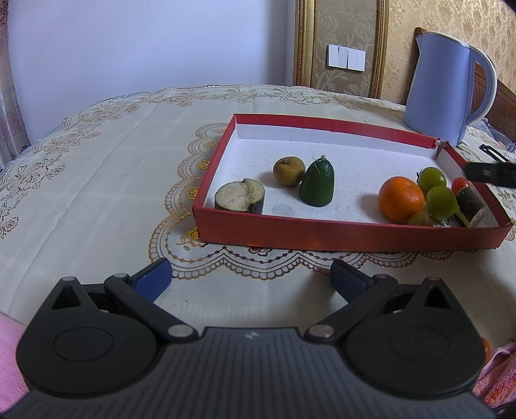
If the picture were reflected across its vertical centre line, is the green chunk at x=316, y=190 then to the left or right of the red cherry tomato at x=457, y=182?
Answer: Right
If a tracker's offset is estimated x minus true x (rightward positive), and it put the estimate on the green chunk when the truth was the red cherry tomato at x=457, y=182, is the offset negative or positive?
Answer: Negative
Is a small leftward camera yaw a good way to centre the red-rimmed white tray at x=366, y=154?
Answer: No
